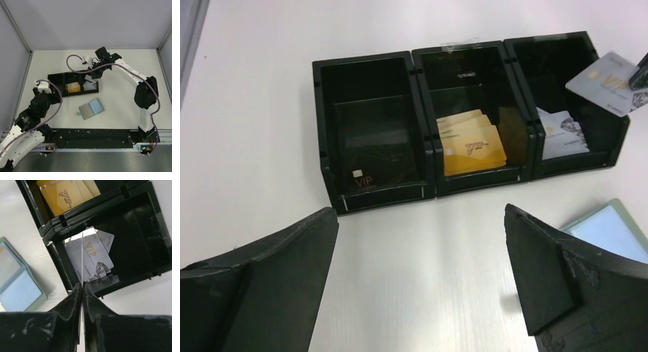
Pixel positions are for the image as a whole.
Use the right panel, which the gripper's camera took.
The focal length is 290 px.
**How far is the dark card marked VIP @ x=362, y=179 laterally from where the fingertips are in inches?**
Left by 2.9 inches.

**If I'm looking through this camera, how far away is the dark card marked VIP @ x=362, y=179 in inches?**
14.3 inches.

